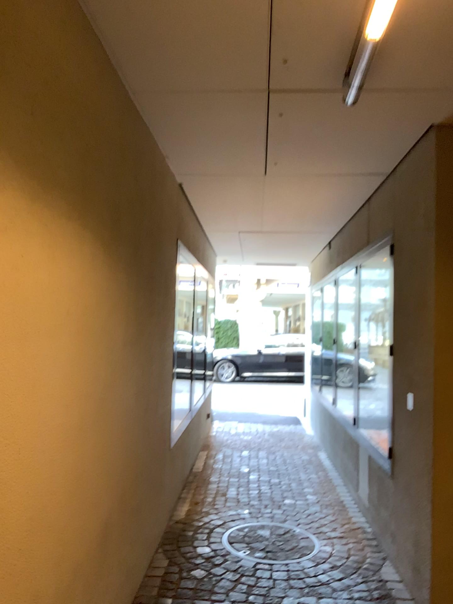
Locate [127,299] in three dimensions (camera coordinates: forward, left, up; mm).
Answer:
(2533, 501, 3)

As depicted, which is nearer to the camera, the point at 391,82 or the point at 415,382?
the point at 391,82

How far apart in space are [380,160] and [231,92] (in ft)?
4.23

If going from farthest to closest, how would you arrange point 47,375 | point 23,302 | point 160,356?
point 160,356 > point 47,375 > point 23,302

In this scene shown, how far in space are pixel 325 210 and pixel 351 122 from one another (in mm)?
2024

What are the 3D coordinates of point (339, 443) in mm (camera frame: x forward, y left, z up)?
(4855, -1077, -1375)

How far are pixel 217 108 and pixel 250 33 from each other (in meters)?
0.68

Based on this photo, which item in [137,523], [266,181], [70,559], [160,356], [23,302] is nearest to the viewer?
[23,302]

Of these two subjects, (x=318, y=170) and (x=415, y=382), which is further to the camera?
(x=318, y=170)

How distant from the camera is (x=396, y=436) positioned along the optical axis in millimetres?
3172

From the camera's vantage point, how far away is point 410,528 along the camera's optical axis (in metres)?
2.88

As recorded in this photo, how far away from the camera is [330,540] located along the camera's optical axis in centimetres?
354

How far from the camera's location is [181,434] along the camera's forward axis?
183 inches

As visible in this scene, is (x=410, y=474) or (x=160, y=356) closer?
(x=410, y=474)

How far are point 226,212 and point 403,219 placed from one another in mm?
2239

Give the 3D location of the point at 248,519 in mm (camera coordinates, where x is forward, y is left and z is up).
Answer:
(3848, -154, -1663)

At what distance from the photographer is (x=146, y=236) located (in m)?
2.86

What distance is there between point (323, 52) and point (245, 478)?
3838 mm

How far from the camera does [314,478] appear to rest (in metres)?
4.87

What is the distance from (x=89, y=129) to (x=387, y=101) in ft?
4.63

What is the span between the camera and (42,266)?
4.97ft

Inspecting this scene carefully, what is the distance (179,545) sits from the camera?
134 inches

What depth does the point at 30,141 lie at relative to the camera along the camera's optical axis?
1416mm
